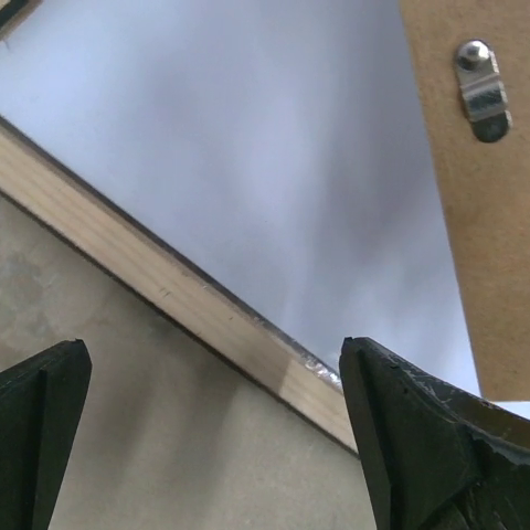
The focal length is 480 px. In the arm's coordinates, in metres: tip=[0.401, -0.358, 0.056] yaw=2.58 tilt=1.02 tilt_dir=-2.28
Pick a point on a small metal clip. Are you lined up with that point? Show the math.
Small metal clip: at (476, 63)
Going straight down, the gripper lands at: (204, 349)
Error right in the picture ≈ 0.042 m
Error up in the picture ≈ 0.062 m
Picture right, in the arm's axes = (cos(yaw), sin(yaw)) = (cos(2.58), sin(2.58)) = (-0.846, 0.533)
Picture up, in the arm's axes = (-sin(yaw), cos(yaw)) = (-0.533, -0.846)
Move = error right * picture right + error up * picture up = 0.042 * (-0.846, 0.533) + 0.062 * (-0.533, -0.846) = (-0.069, -0.030) m
Goal = tip + move = (0.401, -0.358) + (-0.069, -0.030) = (0.332, -0.388) m
Distance to move = sqrt((-0.069)^2 + (-0.030)^2) = 0.075 m
Lined up (within 0.02 m)? 0.075 >= 0.02, so no
